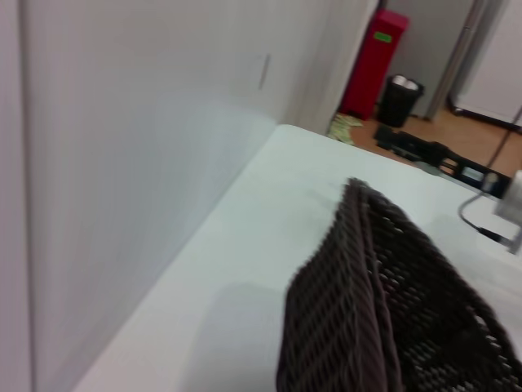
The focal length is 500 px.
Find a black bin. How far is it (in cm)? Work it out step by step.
Position in the image: (403, 91)
Endpoints: (383, 95), (412, 108)
Size in the image = sqrt((412 - 383)^2 + (108 - 95)^2) = 32 px
Real size: about 17.9 cm
Distance = focal length * real size / size in the image = 500 * 17.9 / 32 = 279.7 cm
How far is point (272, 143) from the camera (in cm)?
73.4
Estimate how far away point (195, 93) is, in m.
0.36
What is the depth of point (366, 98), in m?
2.92
